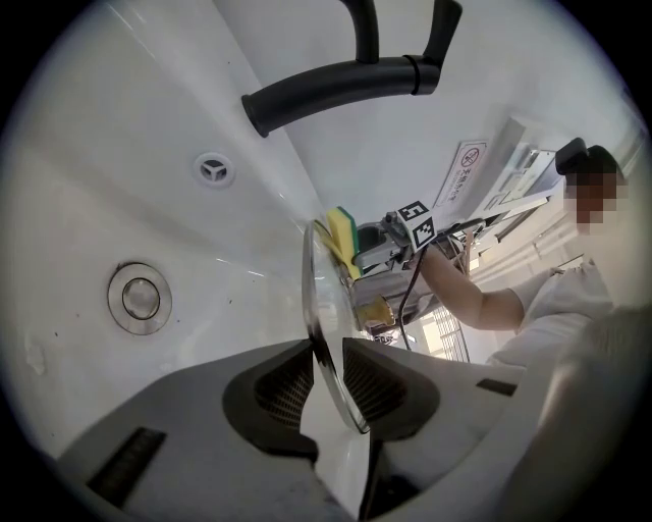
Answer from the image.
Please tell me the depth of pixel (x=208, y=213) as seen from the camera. About 0.117 meters from the camera.
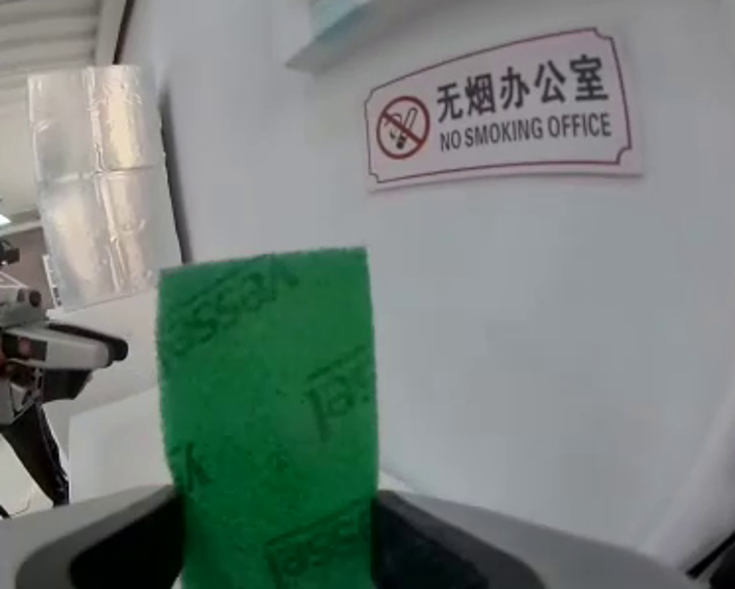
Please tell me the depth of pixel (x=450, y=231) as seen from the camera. About 0.302 meters from the camera.
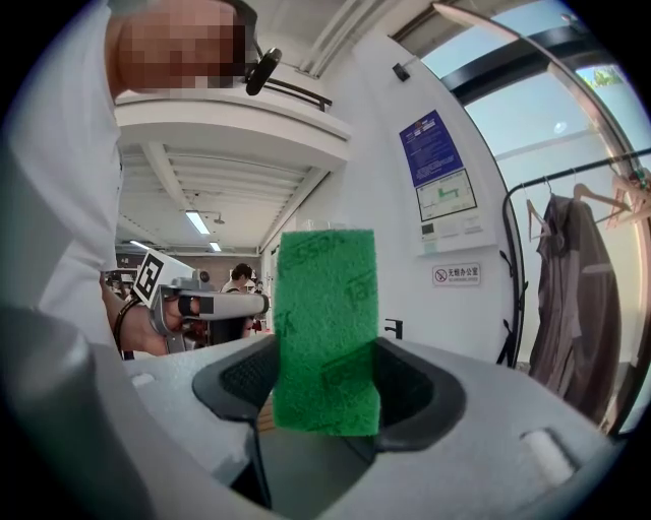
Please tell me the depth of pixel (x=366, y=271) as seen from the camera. About 0.094 meters from the camera.
